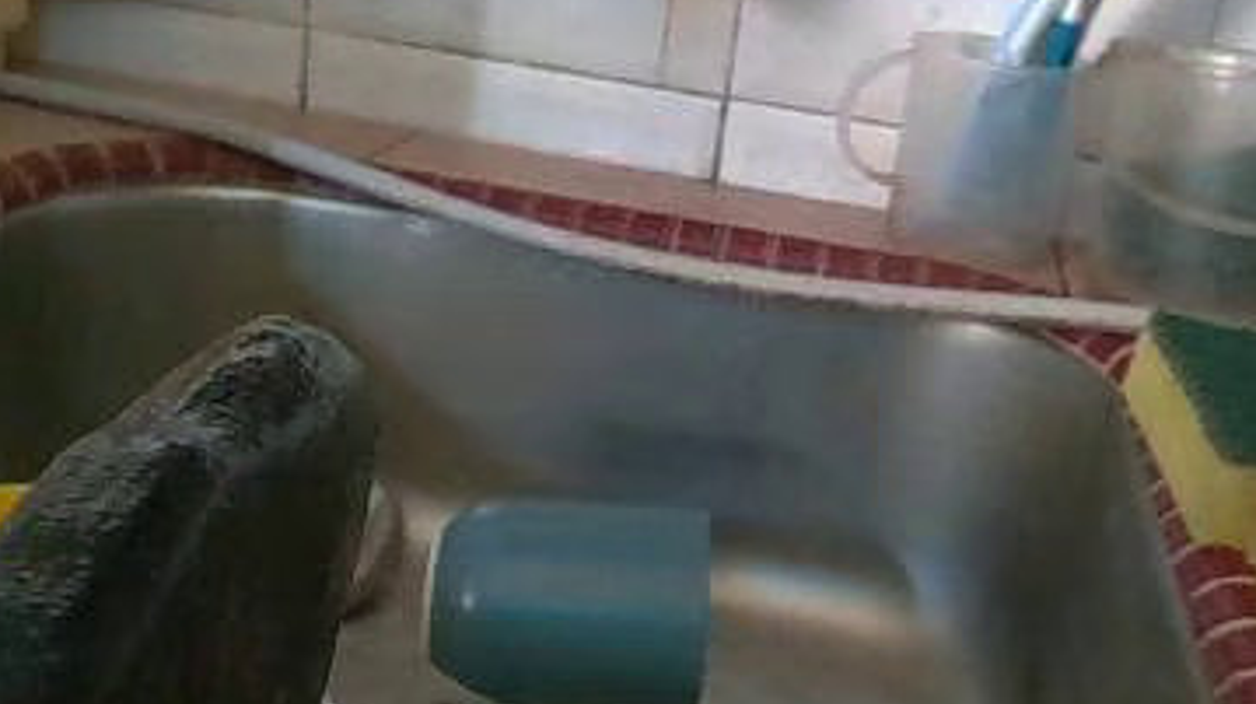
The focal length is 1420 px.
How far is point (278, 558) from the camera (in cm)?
8.1
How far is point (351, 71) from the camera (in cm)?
62.1
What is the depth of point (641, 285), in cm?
53.1
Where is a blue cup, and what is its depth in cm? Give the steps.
Pixel: (568, 604)
Edge pixels: (427, 607), (707, 620)
Span in the image = √((707 - 427)² + (620 - 607)²) = 280 px
Actual span ≈ 9.2 cm
Depth = focal length · actual span / span in the image = 1420 · 9.2 / 280 = 46.7 cm
